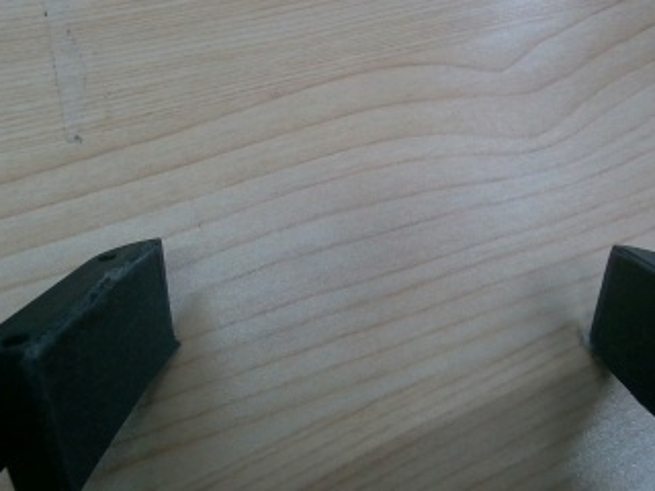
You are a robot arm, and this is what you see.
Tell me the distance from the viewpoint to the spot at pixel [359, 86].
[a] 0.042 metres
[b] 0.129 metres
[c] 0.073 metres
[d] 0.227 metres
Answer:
b
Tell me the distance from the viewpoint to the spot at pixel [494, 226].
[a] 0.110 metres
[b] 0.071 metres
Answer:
a
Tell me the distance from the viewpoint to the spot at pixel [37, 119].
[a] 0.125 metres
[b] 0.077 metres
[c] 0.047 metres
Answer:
a
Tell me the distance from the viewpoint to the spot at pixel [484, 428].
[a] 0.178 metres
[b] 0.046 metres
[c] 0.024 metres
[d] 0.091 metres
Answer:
d
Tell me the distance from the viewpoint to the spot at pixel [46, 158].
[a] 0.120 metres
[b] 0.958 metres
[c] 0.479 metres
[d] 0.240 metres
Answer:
a
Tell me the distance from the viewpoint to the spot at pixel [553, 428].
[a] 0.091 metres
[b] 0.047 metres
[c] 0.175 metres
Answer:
a
